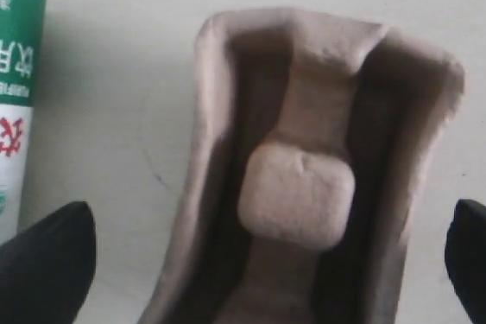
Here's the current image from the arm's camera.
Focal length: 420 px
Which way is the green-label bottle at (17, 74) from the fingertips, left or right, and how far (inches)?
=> 3.0 inches left
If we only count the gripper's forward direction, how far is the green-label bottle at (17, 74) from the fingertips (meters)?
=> 0.023 meters
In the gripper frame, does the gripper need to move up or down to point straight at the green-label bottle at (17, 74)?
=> up
